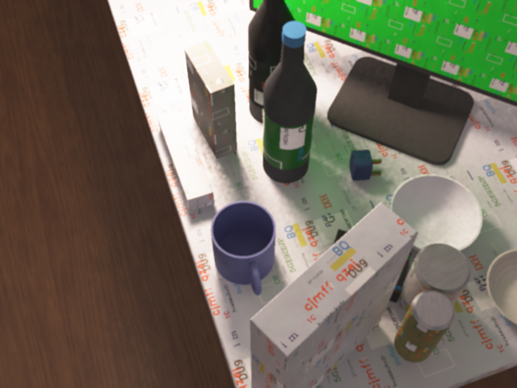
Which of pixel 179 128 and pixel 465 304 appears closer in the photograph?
pixel 465 304

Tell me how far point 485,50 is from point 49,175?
4.560 feet

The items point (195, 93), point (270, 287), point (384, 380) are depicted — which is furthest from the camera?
point (195, 93)

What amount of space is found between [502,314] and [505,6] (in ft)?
1.380

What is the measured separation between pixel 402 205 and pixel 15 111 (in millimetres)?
1472

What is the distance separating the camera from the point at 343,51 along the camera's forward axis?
4.056 feet

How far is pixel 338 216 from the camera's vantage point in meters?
1.054

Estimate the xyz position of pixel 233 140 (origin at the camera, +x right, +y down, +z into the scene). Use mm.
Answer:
(-41, -87, 1089)

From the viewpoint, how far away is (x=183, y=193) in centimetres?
106.1

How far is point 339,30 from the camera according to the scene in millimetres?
1077

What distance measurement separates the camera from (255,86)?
42.40 inches

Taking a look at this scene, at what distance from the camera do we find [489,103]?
3.848 ft

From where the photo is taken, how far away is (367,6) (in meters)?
1.011

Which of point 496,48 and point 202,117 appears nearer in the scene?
point 496,48

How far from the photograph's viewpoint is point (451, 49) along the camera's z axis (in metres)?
1.003

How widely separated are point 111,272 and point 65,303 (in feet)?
0.472

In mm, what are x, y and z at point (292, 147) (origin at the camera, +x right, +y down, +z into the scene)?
(50, -69, 1001)
